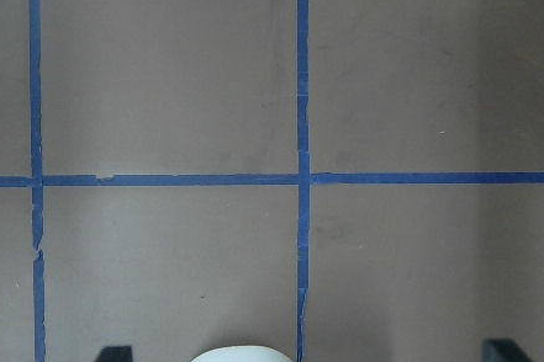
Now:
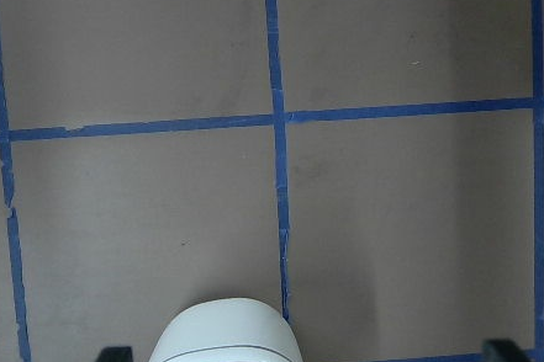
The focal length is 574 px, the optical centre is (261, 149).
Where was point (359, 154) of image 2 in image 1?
[381, 218]
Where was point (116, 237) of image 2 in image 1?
[138, 285]
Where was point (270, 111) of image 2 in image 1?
[296, 171]
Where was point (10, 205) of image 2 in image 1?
[38, 247]
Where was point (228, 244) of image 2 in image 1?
[247, 299]
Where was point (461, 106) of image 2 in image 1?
[486, 177]
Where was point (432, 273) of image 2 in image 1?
[449, 343]
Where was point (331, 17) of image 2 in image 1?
[360, 84]
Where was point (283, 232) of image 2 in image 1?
[301, 291]
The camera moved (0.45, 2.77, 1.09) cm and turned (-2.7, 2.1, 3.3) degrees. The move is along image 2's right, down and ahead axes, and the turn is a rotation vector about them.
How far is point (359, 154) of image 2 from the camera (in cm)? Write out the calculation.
Match in image 1: (381, 218)
Lens distortion: small
With the camera's turn undone = (381, 218) rotated by (2.7, -2.1, -3.3) degrees = (362, 184)
Parallax in y = 184 - 154 = 30 px
Pixels from centre = 184 - 149 = 35 px
Depth = (focal length · move down - pixels from centre · move ahead) / parallax = (574 · 2.77 - 35 · 1.09) / 30 = (1589.98 - 38.15) / 30 = 1551.83 / 30 = 51.7 cm
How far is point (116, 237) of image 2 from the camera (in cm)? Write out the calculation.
Match in image 1: (138, 285)
Lens distortion: small
With the camera's turn undone = (138, 285) rotated by (2.7, -2.1, -3.3) degrees = (124, 265)
Parallax in y = 265 - 237 = 28 px
Pixels from centre = 265 - 149 = 116 px
Depth = (focal length · move down - pixels from centre · move ahead) / parallax = (574 · 2.77 - 116 · 1.09) / 28 = (1589.98 - 126.44) / 28 = 1463.54 / 28 = 52.3 cm
